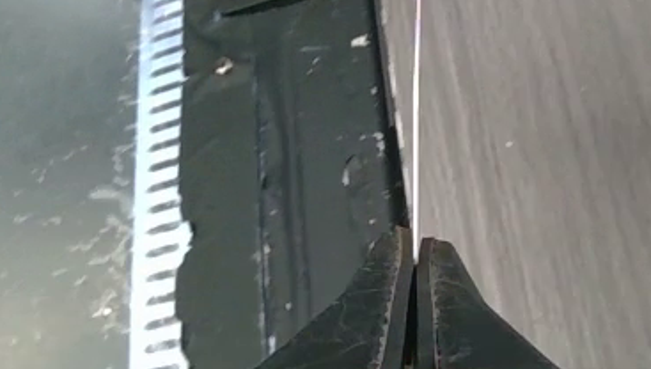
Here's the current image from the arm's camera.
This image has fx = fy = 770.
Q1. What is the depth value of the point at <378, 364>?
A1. 8 cm

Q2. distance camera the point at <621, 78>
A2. 30 cm

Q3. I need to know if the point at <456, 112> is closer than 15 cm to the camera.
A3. No

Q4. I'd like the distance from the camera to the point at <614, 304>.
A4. 27 cm

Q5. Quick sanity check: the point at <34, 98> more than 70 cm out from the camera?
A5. No

